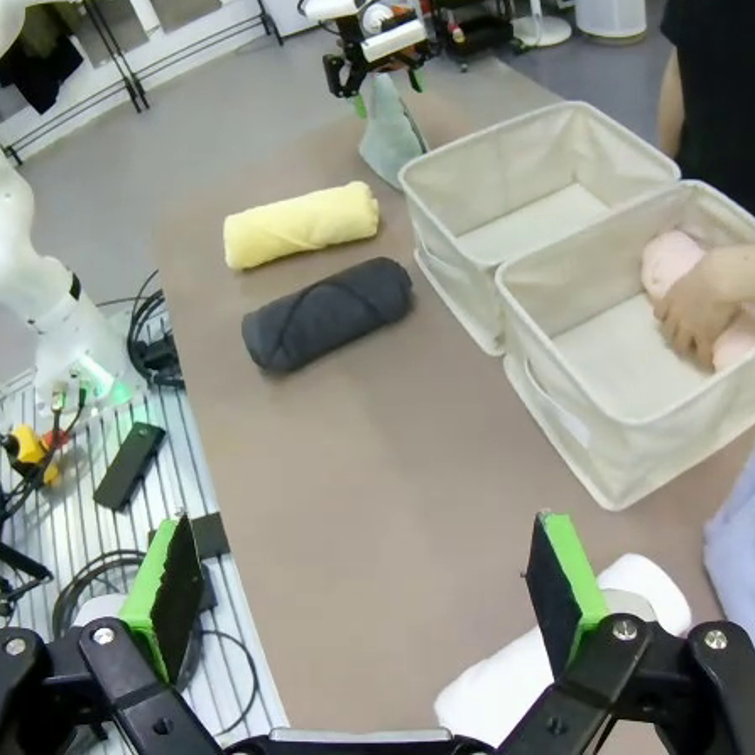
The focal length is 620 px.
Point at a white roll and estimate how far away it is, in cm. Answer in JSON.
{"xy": [482, 705], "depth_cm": 40.1}
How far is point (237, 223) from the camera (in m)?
0.863
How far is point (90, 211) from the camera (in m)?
2.990
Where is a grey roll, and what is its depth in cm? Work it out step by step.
Pixel: (352, 303)
Edge pixels: (248, 352), (407, 276)
Apparent span = √((407 - 248)² + (352 - 276)²) = 176 px
Actual span ≈ 20.8 cm
Distance from the camera = focal length × actual span / apparent span = 620 × 20.8 / 176 = 73.3 cm
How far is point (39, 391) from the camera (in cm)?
98.7
